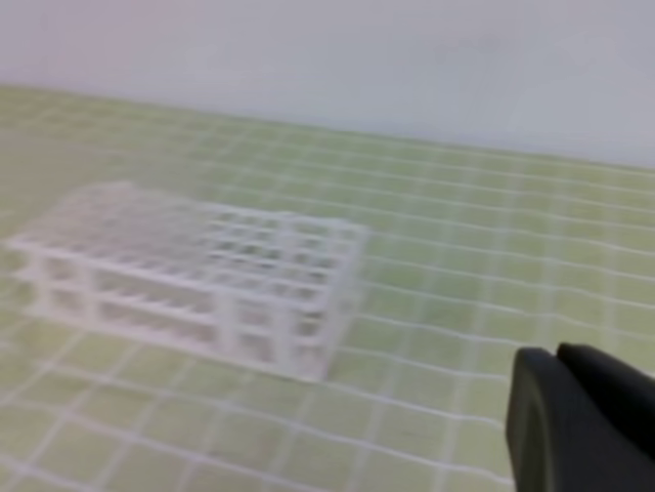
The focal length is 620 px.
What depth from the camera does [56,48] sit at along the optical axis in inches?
34.73

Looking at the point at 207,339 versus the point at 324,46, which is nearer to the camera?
the point at 207,339

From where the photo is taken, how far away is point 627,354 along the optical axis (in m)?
0.45

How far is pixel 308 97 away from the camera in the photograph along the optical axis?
784mm

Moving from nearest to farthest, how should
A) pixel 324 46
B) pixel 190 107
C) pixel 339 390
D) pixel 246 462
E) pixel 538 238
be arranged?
pixel 246 462, pixel 339 390, pixel 538 238, pixel 324 46, pixel 190 107

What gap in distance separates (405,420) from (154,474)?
0.515 feet

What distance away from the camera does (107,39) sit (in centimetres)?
84.4

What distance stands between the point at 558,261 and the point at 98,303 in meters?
0.38

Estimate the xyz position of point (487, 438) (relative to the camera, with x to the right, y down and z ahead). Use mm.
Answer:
(105, 108, 386)

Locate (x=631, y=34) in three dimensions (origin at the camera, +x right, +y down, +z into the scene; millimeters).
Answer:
(309, -224, 614)

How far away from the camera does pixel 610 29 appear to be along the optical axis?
0.62 metres

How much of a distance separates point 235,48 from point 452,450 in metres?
0.59

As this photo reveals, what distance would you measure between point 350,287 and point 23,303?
0.873 ft

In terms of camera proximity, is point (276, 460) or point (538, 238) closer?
point (276, 460)

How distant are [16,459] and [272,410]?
0.513 feet

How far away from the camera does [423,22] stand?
0.68m

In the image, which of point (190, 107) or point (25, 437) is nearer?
point (25, 437)

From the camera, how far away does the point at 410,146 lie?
73.3 cm

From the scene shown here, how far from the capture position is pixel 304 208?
0.62m

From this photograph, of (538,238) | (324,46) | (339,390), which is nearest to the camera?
(339,390)

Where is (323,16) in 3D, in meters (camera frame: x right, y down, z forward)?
(0.008, -0.284, 0.723)

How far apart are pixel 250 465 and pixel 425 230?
0.968ft

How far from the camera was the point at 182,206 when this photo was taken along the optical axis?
1.632ft
